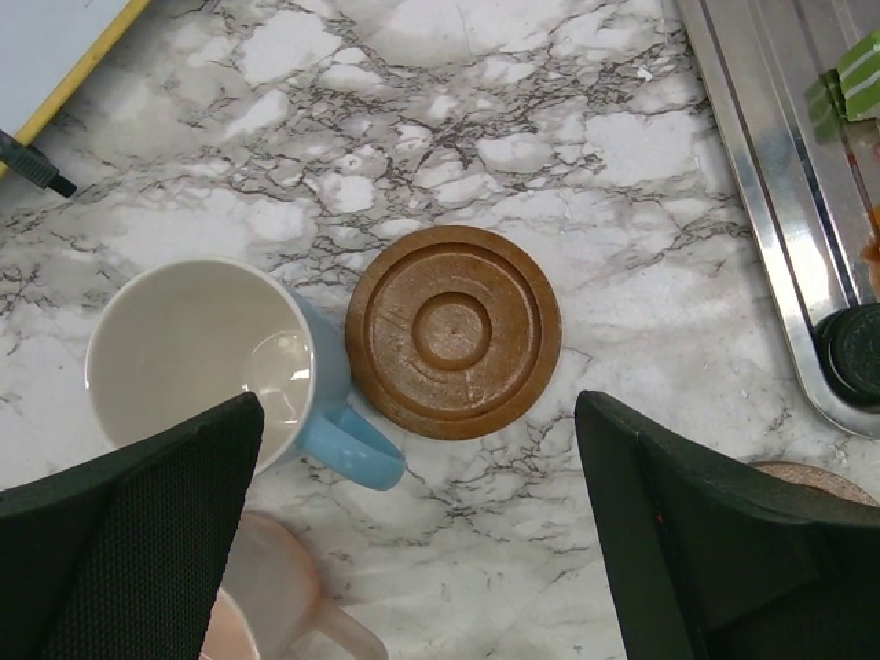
Q: If this image were displayed mirrored, would the blue cup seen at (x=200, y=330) show up on the right or left half?
A: right
Q: Would taping a card over the left half of the image leave the blue cup mostly uncovered?
A: no
